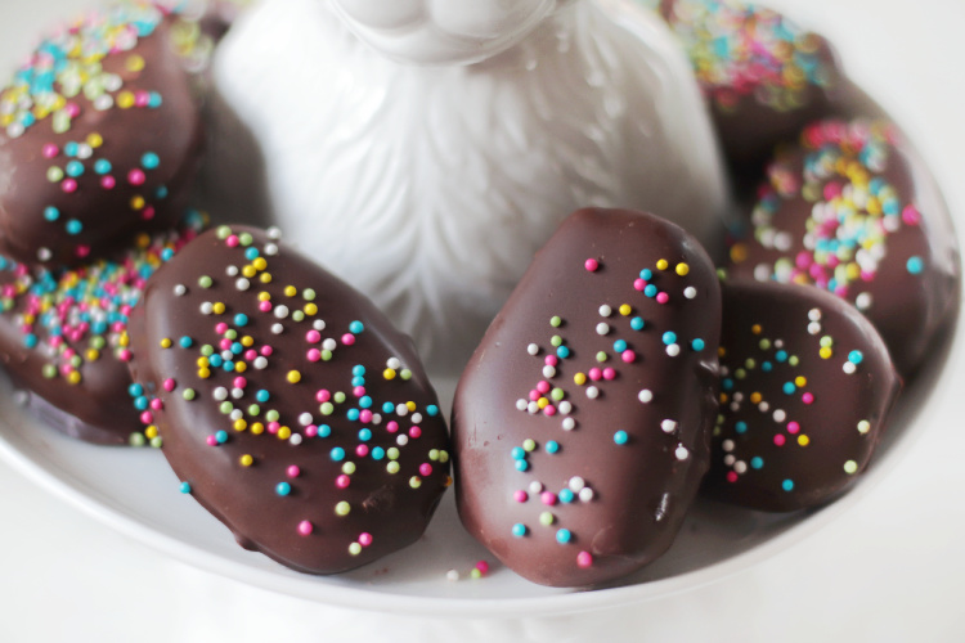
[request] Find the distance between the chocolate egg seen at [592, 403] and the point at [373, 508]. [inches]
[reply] about 1.4 inches
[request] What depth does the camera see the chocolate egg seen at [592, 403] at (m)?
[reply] about 0.204 meters
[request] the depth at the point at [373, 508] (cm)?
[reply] about 20.6 centimeters
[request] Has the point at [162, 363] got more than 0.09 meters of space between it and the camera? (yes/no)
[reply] yes
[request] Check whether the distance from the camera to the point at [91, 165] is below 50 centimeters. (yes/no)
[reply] yes
